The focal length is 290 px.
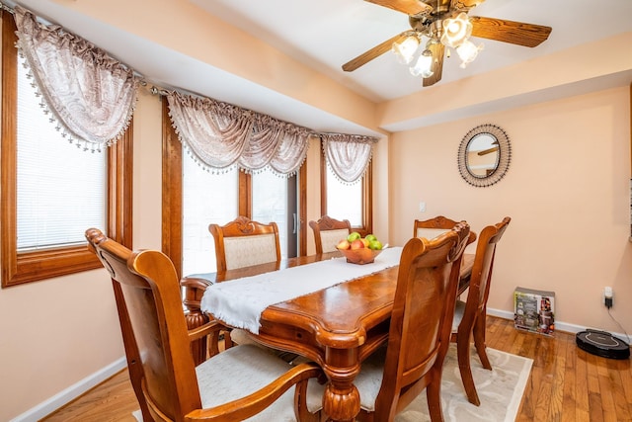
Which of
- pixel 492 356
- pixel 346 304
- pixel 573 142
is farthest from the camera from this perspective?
pixel 573 142

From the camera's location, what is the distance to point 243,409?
2.48 ft

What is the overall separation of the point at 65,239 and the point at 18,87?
87cm

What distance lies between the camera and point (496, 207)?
10.1ft

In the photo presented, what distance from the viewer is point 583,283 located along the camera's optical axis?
2635 mm

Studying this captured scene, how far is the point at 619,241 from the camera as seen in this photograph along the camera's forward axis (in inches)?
97.7

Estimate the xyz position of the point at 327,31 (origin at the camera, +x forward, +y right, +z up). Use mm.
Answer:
(2107, 83, 1318)

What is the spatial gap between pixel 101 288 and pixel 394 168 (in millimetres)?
3365

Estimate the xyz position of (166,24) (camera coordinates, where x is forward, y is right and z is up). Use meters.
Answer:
(1.69, -0.88, 1.10)

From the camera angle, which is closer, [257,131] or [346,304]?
[346,304]

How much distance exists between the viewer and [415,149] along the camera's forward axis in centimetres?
369

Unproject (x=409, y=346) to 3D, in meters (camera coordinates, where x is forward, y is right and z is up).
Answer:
(1.01, 0.33, -0.47)

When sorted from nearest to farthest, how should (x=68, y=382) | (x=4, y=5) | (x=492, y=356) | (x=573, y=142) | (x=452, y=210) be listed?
(x=4, y=5) → (x=68, y=382) → (x=492, y=356) → (x=573, y=142) → (x=452, y=210)

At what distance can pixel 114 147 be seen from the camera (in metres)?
1.98

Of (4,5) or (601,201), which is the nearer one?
(4,5)

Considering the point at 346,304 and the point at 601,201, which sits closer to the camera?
the point at 346,304

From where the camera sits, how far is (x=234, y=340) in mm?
1512

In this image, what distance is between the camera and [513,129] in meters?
2.97

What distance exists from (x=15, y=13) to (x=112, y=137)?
26.4 inches

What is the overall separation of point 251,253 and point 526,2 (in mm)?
2414

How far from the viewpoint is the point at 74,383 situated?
5.72 feet

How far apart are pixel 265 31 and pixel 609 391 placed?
329cm

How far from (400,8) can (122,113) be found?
178 cm
